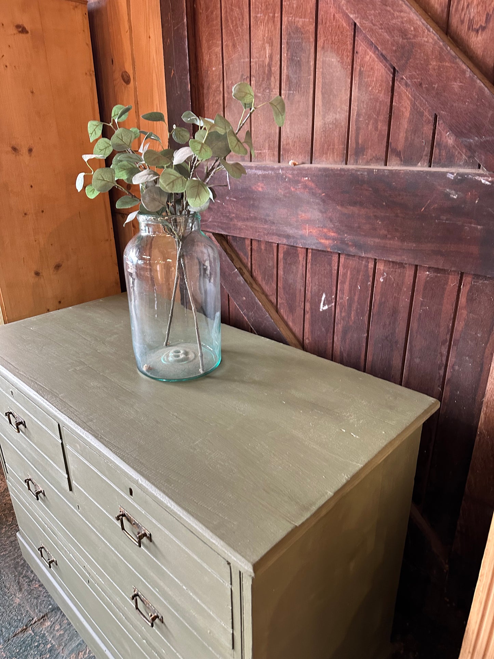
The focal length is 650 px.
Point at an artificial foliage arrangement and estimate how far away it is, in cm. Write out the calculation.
Pixel: (173, 227)
Edges: (168, 378), (186, 111)
Size in the image = √((186 − 168)² + (378 − 111)²) = 268 px
True size ≈ 55.7 cm
Distance from the camera = focal length × true size ÷ size in the image = 650 × 55.7 ÷ 268 = 135.1 cm
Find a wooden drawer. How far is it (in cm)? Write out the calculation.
Pixel: (164, 529)
Edges: (67, 456), (231, 610)
Size in the image = √((231 − 67)² + (610 − 456)²) = 225 px
True size ≈ 38.2 cm
Distance from the camera = focal length × true size ÷ size in the image = 650 × 38.2 ÷ 225 = 110.4 cm
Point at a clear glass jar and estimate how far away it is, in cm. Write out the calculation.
Pixel: (174, 297)
Edges: (167, 216), (180, 379)
Size in the image = √((180 − 167)² + (379 − 216)²) = 164 px
True size ≈ 34.8 cm
Distance from the camera = focal length × true size ÷ size in the image = 650 × 34.8 ÷ 164 = 137.9 cm
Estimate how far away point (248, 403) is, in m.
1.249
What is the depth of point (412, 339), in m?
1.338
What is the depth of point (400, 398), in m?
1.259
